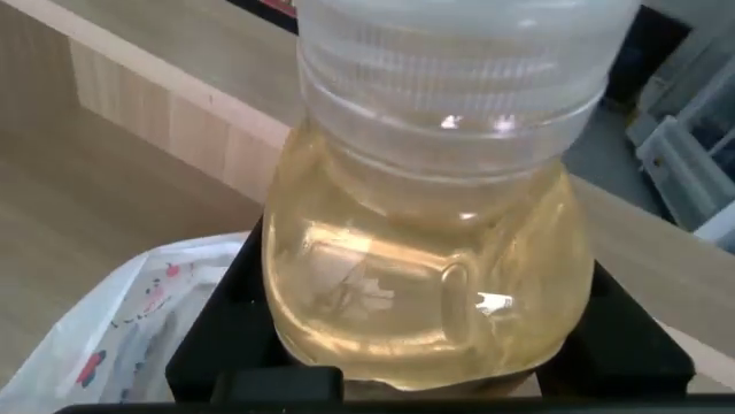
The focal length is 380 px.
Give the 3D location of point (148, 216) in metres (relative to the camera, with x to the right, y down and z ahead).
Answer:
(-0.273, 0.016, 0.468)

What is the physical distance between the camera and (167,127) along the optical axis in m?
0.516

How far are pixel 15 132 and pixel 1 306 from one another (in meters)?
0.271

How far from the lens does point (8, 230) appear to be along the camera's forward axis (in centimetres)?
40.6

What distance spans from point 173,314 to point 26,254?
0.680 ft

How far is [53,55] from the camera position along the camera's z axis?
1.696 ft

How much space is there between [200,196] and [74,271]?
16.9 cm

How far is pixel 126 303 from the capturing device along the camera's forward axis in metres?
0.302

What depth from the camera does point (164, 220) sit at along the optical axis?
47.1cm

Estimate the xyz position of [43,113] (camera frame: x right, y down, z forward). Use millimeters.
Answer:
(-468, -133, 535)

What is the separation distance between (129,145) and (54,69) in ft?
0.485

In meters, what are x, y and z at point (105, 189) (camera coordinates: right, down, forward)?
(-0.336, -0.019, 0.477)

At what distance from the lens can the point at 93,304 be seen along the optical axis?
286 mm

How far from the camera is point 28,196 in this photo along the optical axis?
0.440 metres

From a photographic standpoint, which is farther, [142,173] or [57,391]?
[142,173]

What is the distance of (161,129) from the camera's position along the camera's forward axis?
525mm

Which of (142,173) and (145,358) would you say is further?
(142,173)

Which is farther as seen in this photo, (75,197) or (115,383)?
(75,197)

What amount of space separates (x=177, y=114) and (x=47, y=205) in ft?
0.612

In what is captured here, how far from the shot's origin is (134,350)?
31.2 cm

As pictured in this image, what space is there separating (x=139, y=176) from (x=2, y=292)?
7.81 inches
